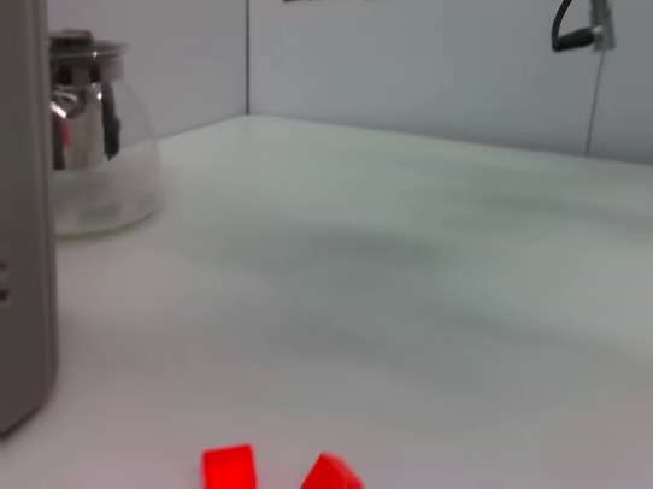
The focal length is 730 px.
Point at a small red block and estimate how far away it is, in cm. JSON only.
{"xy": [229, 467], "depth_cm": 23.5}
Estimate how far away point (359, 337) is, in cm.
36.5
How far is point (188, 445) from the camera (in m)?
0.278
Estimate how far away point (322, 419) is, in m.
0.298
